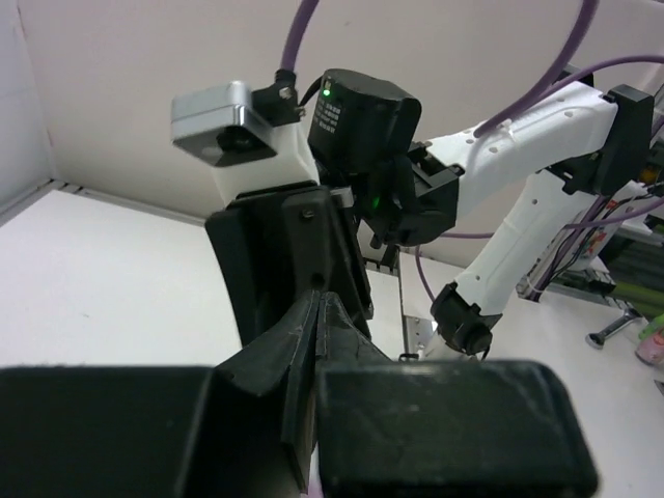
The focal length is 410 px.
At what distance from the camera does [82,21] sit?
2.131 ft

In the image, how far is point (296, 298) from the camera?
0.700ft

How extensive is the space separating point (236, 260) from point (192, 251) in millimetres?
557

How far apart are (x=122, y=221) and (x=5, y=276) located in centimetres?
20.8

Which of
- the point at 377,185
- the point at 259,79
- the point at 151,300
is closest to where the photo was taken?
the point at 377,185

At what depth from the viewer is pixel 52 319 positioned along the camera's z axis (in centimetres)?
54.5

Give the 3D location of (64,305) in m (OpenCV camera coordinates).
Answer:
(-0.383, 0.073, 0.568)

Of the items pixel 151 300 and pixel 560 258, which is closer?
pixel 151 300

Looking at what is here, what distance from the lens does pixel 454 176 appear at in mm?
322

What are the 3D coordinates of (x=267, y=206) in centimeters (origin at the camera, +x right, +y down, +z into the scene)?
(-3.6, -2.5, 21.4)

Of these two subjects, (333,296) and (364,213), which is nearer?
(333,296)

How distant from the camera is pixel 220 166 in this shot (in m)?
0.208

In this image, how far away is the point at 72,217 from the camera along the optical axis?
716 millimetres

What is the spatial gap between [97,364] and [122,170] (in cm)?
44.2

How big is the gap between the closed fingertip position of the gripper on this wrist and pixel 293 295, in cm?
8.2

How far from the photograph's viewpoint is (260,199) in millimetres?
214

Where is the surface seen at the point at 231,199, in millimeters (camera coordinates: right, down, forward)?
(-56, -30, 222)

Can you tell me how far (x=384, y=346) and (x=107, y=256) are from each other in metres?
0.480

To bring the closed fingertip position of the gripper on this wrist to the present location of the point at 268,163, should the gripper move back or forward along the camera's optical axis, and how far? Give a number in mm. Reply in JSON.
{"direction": "forward", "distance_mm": 57}

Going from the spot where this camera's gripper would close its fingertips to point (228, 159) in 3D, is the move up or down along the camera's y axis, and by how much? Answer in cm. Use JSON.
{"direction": "up", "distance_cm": 6.4}

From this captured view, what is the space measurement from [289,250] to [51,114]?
771 millimetres

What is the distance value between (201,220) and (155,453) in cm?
84.4

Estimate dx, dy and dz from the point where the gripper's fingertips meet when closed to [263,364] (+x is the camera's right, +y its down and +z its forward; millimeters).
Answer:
(-9, 6, -68)

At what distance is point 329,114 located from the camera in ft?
0.851

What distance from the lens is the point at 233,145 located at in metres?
0.192

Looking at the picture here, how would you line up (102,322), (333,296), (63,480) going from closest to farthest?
(63,480) < (333,296) < (102,322)

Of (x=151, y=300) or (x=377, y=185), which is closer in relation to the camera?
(x=377, y=185)
